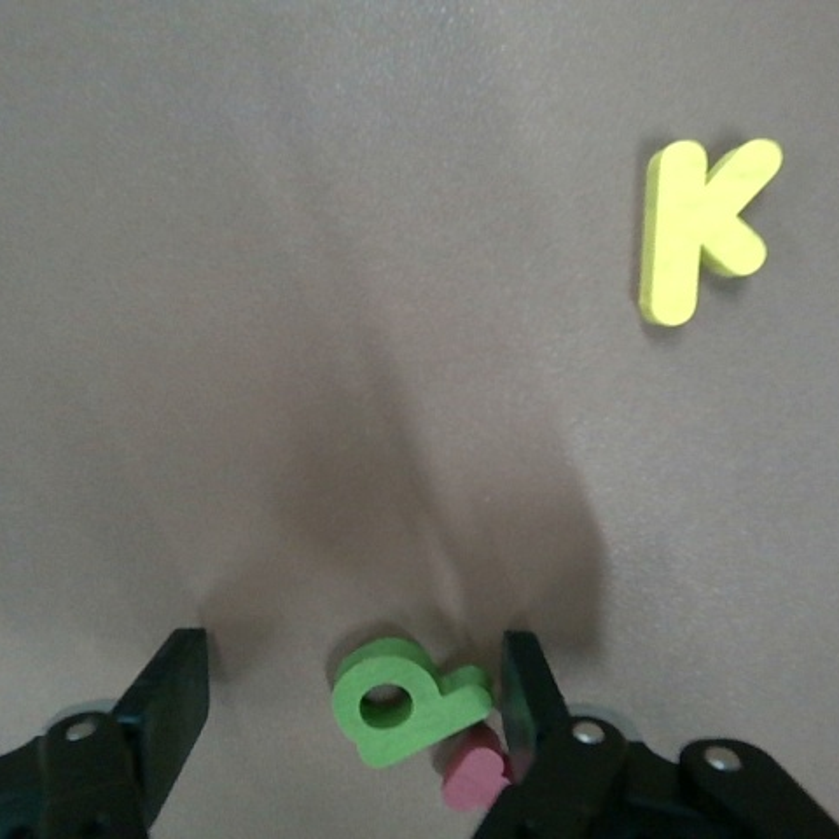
fingers to the red letter near (471,769) how far
=> 3.5cm
